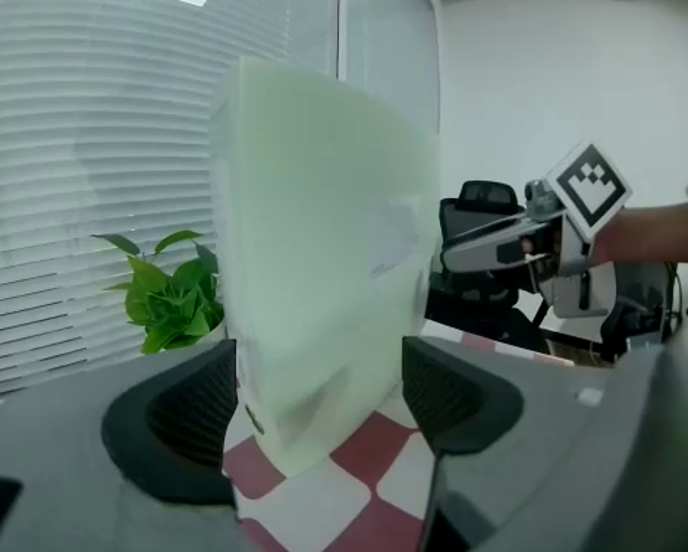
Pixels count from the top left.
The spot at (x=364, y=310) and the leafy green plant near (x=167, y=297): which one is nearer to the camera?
The spot at (x=364, y=310).
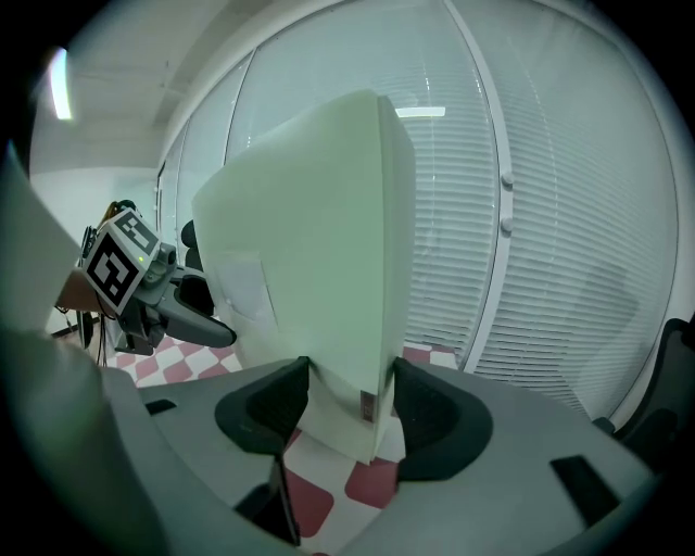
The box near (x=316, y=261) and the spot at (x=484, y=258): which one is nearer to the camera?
The box near (x=316, y=261).
